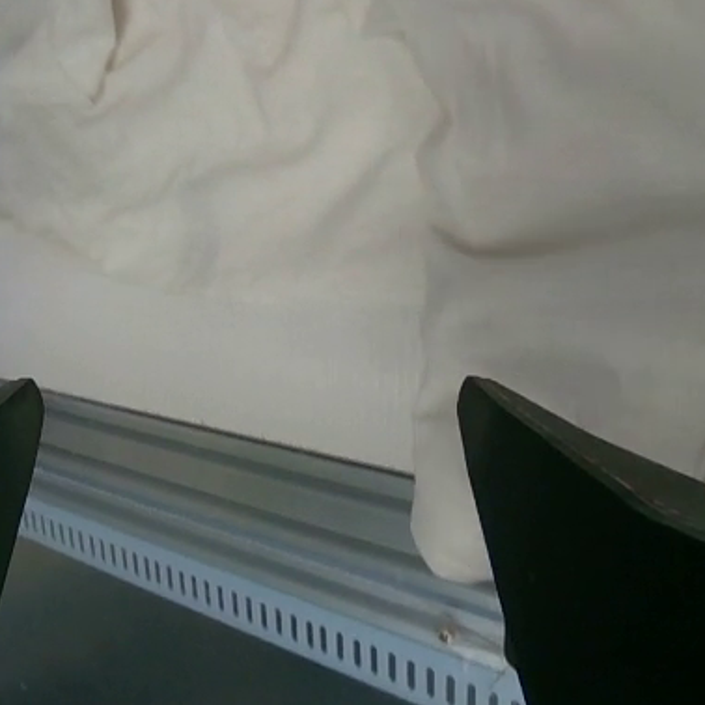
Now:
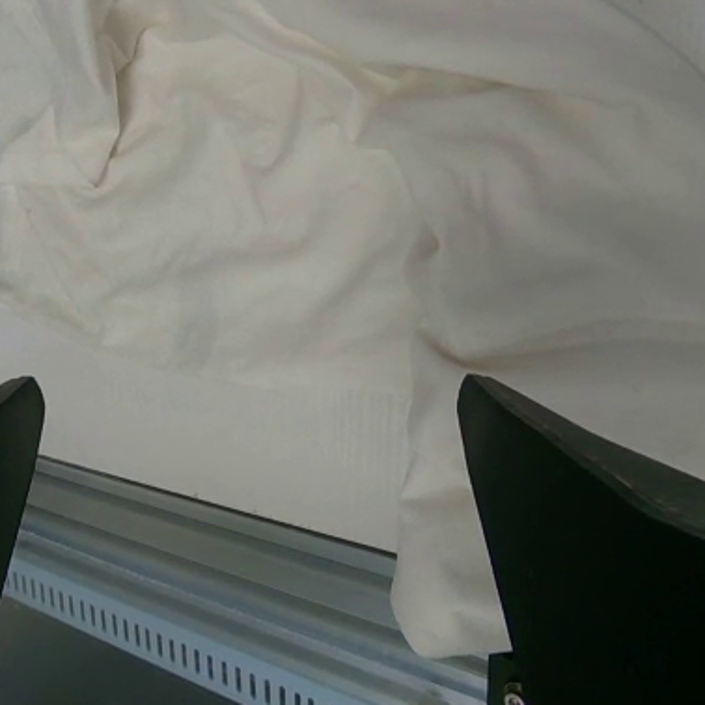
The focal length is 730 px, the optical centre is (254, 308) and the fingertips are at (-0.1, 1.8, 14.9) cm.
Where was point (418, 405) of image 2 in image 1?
[432, 304]
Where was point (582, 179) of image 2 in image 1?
[610, 48]
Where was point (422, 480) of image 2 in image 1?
[436, 388]
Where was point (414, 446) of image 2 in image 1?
[428, 352]
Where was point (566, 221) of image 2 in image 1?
[592, 94]
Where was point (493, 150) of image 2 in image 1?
[511, 25]
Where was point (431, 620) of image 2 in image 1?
[449, 539]
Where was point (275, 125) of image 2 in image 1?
[276, 21]
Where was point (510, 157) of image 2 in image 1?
[530, 31]
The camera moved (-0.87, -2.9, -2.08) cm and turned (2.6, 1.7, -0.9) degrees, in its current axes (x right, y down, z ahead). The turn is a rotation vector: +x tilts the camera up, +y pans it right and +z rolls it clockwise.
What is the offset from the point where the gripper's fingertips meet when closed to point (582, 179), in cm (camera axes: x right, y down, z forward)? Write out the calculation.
Match in image 1: (610, 48)
Lens distortion: small
Without the rotation = (610, 48) rotated by (-2.6, -1.7, 0.9) degrees = (582, 93)
Parallax in y = 93 - 179 = -86 px
Pixels from centre = 93 - 308 = -215 px
Depth = (focal length × move down - pixels from centre × move ahead) / parallax = (730 × (-2.9) - (-215) × (-2.08)) / (-86) = (-2117 - 447.2) / (-86) = -2564.2 / (-86) = 29.8 cm
Right of the camera ≈ 13.6 cm
Down from the camera ≈ -5.3 cm
Offset = (right, down, depth) - fingertips = (13.6, -5.3, 29.8) - (-0.1, 1.8, 14.9) = (13.7, -7.1, 14.9) cm
Is that point where the fingertips would close? no
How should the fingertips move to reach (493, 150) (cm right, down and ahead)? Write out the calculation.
Match in image 1: (511, 25)
Lens distortion: small
Without the rotation = (511, 25) rotated by (-2.6, -1.7, 0.9) degrees = (487, 69)
Parallax in y = 69 - 150 = -81 px
Pixels from centre = 69 - 308 = -239 px
Depth = (focal length × move down - pixels from centre × move ahead) / parallax = (730 × (-2.9) - (-239) × (-2.08)) / (-81) = (-2117 - 497.12) / (-81) = -2614.12 / (-81) = 32.3 cm
Right of the camera = (x - centre x) × depth / focal length = (493 - 254) × 32.3 / 730 = 10.6 cm
Down from the camera = (y - centre y) × depth / focal length = (150 - 308) × 32.3 / 730 = -7.0 cm
Offset = (right, down, depth) - fingertips = (10.6, -7.0, 32.3) - (-0.1, 1.8, 14.9) = (10.7, -8.8, 17.4) cm
Is that point where the fingertips would close? no
